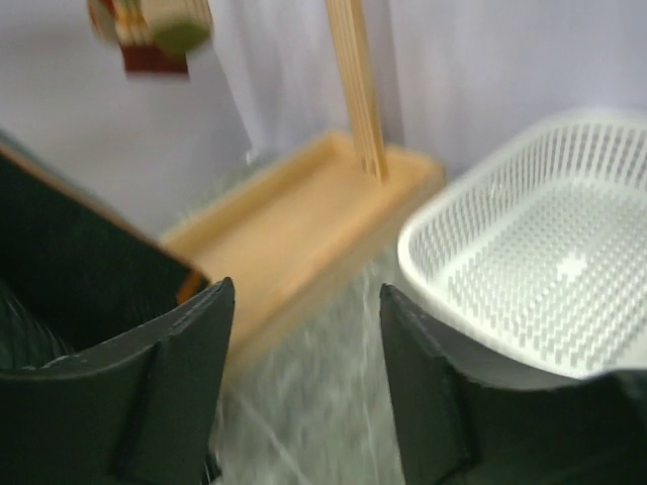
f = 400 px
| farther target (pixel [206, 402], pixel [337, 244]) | Pixel [337, 244]. |
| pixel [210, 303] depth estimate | 121 mm. |
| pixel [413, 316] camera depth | 107 mm. |
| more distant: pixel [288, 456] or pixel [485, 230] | Pixel [485, 230]. |
